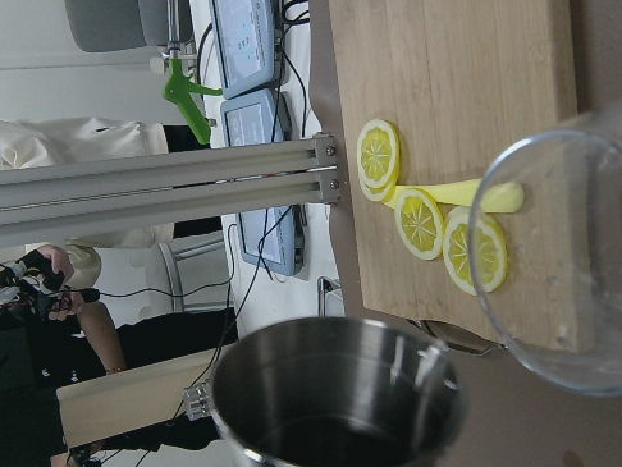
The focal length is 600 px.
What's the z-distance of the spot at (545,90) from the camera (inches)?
14.0in

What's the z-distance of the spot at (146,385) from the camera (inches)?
45.2in

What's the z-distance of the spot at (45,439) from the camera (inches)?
42.4in

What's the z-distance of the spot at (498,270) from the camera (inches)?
6.6in

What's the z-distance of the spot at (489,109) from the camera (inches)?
15.6in

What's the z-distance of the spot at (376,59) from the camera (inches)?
19.5in

